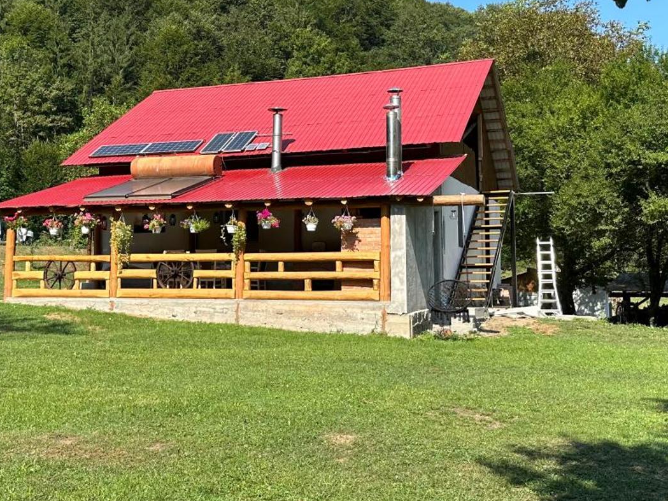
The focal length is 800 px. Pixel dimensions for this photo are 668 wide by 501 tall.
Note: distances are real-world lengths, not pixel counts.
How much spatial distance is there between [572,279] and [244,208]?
1783 cm

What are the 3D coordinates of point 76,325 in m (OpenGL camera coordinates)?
(-5.26, -1.53, -15.98)

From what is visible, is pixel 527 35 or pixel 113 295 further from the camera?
pixel 527 35

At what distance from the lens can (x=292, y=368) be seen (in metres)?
11.5

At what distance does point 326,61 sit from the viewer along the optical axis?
66513mm

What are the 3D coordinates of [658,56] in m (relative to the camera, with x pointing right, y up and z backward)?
(13.97, 8.49, -35.65)

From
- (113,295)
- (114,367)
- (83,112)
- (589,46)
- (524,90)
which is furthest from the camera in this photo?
(83,112)

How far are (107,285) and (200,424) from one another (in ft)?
39.9

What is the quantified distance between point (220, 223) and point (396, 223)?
5084 millimetres

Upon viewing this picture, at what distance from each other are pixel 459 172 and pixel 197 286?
7.61 metres

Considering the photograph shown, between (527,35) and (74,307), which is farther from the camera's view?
(527,35)

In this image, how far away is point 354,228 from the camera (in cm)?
1741

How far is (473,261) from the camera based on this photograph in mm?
22572

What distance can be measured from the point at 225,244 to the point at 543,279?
32.9 ft

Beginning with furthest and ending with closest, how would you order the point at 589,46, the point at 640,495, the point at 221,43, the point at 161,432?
the point at 221,43 > the point at 589,46 > the point at 161,432 > the point at 640,495

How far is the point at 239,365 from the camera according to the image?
11598 millimetres

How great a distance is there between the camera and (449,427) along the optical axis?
8.13 m

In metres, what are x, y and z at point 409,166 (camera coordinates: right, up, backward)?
(1.69, 1.92, -18.25)

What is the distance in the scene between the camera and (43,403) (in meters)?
8.44

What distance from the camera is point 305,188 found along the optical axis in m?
17.7

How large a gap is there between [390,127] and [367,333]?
14.9ft

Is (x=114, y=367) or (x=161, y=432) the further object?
(x=114, y=367)

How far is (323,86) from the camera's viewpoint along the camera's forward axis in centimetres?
2332
